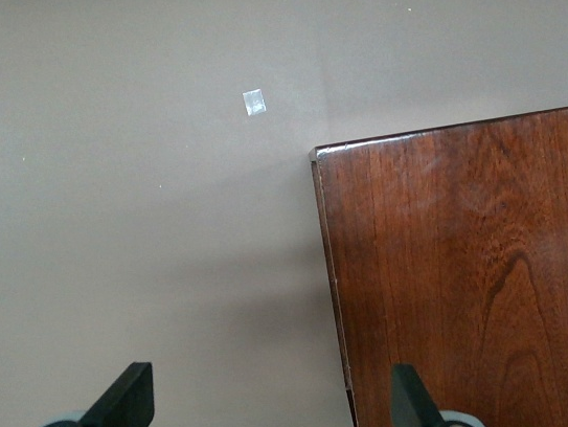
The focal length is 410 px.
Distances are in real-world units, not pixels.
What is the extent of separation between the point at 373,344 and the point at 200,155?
332mm

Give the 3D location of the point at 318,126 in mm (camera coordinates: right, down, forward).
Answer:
(46, -115, 533)

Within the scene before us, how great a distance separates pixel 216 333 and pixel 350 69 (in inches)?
15.78

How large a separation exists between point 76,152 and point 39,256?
155mm

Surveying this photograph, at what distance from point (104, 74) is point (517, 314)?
0.55 metres

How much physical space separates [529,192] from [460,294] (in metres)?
0.10

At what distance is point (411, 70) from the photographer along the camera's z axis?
0.52 metres

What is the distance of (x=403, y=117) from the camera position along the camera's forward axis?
528 mm

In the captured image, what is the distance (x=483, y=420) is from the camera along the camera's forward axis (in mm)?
354

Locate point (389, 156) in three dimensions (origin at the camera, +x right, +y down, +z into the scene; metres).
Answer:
(0.086, -0.047, 0.329)

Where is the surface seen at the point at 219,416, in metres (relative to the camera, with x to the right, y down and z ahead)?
(-0.094, 0.293, 0.583)

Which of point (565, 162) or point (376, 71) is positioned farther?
point (376, 71)

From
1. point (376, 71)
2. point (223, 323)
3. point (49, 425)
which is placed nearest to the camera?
point (49, 425)

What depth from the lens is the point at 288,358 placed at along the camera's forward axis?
570mm

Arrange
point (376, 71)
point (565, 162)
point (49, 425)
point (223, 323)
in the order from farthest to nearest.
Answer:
1. point (223, 323)
2. point (376, 71)
3. point (565, 162)
4. point (49, 425)

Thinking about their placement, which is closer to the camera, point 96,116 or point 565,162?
point 565,162

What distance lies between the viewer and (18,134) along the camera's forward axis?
0.55 metres

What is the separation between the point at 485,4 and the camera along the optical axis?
1.671 ft

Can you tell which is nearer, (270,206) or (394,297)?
(394,297)

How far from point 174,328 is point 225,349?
7.8 centimetres

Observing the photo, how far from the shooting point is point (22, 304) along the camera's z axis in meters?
0.57

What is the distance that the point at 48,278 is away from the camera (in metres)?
0.57

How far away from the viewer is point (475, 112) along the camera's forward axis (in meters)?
0.52
